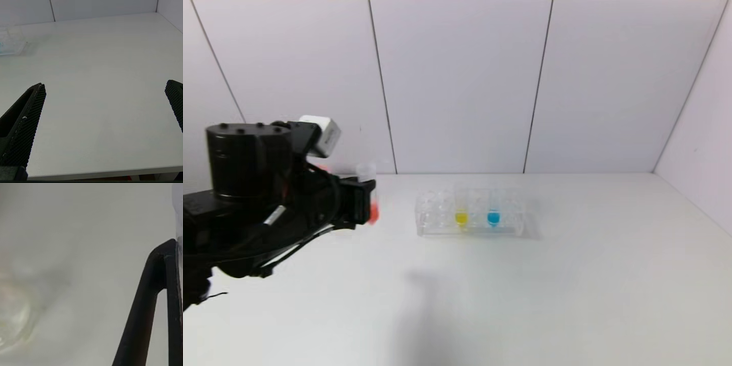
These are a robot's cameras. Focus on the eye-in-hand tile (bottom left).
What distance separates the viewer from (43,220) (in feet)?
1.371

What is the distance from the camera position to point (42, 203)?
0.429 m

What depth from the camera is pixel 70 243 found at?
39.5cm

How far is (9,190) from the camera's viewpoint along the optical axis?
0.446 meters

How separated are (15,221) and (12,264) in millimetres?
49

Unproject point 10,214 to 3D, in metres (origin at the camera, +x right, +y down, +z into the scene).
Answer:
(-0.076, -0.060, 0.430)

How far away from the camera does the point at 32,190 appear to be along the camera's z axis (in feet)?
1.443

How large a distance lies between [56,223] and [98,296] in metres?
0.094

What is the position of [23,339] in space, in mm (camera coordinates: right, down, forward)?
(-53, 53, 357)

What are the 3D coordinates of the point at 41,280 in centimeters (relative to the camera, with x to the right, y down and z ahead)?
(-4.1, 0.5, 38.2)

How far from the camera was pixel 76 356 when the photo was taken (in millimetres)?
337

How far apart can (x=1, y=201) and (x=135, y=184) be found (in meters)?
0.136

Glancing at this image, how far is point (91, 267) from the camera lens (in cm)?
37.7

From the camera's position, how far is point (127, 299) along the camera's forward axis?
1.154 feet

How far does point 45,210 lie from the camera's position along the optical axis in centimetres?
42.3
